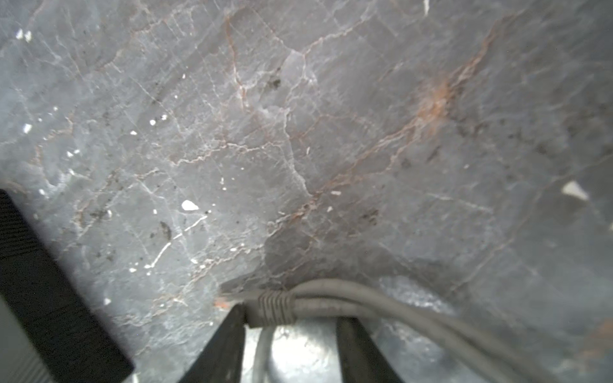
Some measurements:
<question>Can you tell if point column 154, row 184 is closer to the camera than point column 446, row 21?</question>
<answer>no</answer>
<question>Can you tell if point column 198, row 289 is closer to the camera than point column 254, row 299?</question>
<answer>no</answer>
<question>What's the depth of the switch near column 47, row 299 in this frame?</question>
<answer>0.110 m</answer>
